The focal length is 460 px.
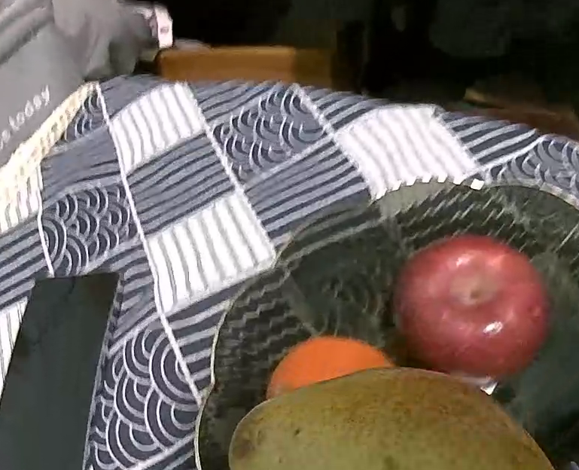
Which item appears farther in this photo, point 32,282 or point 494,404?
point 32,282

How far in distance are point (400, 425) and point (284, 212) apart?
0.700ft

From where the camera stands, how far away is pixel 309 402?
9.8 centimetres

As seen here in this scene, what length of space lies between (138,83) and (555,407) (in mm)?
418

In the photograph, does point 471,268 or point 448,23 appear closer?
point 471,268

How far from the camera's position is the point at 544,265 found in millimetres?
239

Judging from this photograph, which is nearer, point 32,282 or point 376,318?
point 376,318

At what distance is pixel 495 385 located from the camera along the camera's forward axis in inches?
8.07

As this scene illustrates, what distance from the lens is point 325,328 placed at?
0.796 ft

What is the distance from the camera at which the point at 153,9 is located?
78.8 centimetres

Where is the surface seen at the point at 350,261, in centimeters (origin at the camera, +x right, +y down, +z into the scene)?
(3.5, 1.5, 26.2)

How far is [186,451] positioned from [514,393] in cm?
16.9

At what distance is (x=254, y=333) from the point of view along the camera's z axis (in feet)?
0.77

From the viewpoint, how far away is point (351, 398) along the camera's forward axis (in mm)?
95

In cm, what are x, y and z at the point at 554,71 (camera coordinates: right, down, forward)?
(38.5, -27.7, 60.4)

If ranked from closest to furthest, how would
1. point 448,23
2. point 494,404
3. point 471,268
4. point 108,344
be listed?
point 494,404
point 471,268
point 108,344
point 448,23

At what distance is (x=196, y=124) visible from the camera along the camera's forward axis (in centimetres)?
35.8

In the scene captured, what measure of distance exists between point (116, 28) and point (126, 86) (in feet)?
0.95

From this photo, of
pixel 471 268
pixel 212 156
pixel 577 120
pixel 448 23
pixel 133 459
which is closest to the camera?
pixel 471 268

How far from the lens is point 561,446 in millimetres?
176

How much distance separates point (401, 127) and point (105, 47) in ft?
1.68

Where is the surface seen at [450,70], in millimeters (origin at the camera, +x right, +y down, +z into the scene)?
(257, -294, 730)

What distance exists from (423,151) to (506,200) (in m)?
0.07
